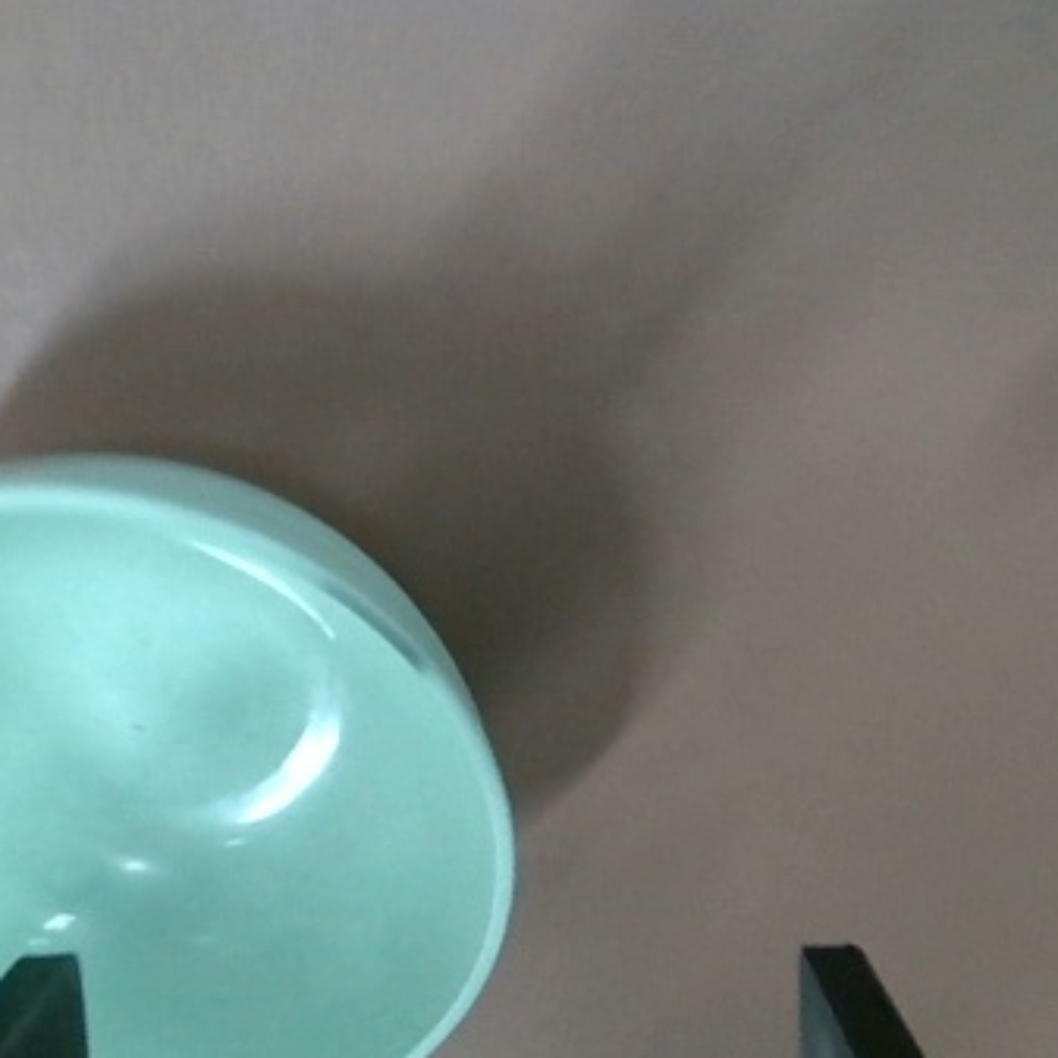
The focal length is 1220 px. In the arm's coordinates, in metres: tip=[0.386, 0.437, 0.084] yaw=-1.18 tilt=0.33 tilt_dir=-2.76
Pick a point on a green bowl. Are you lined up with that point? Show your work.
Green bowl: at (105, 707)
Spot straight below the gripper: (464, 725)
Offset right in the picture ≈ -0.069 m
Offset up in the picture ≈ -0.004 m
Picture right, in the arm's axes = (cos(yaw), sin(yaw)) = (cos(-1.18), sin(-1.18)) = (0.381, -0.925)
Picture up, in the arm's axes = (-sin(yaw), cos(yaw)) = (0.925, 0.381)
Move = offset right × picture right + offset up × picture up = -0.069 × (0.381, -0.925) + (-0.004) × (0.925, 0.381) = (-0.030, 0.062) m
Goal = tip + move = (0.386, 0.437) + (-0.030, 0.062) = (0.356, 0.499) m
Length of the move = √((-0.030)² + 0.062²) = 0.069 m
Lined up (within 0.02 m)? 0.069 ≥ 0.02, so no
